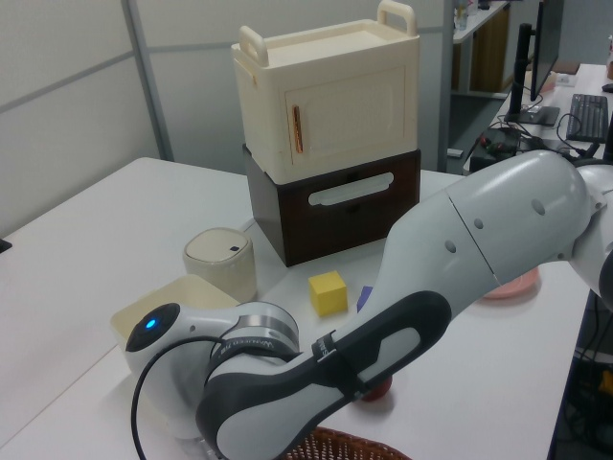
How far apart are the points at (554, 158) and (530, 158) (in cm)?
2.1
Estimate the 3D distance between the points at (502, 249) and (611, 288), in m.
0.100
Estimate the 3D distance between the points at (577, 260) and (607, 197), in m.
0.065
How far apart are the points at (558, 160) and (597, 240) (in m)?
0.081
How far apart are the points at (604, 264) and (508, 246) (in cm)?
8.7
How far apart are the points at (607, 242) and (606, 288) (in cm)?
4.1
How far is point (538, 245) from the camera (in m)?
0.524
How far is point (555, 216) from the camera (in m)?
0.514
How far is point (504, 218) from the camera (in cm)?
51.7
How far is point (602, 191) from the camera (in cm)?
55.7
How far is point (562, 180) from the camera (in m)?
0.515
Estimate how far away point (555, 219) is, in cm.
51.5
